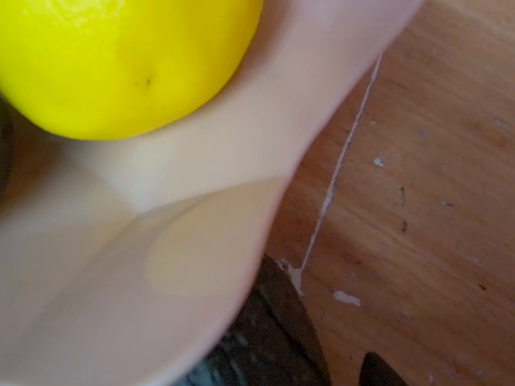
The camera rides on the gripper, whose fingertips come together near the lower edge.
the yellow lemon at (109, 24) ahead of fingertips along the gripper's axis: 0.017m
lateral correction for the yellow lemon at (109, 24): left
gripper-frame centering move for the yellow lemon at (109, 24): left: 0.030m, then up: 0.088m
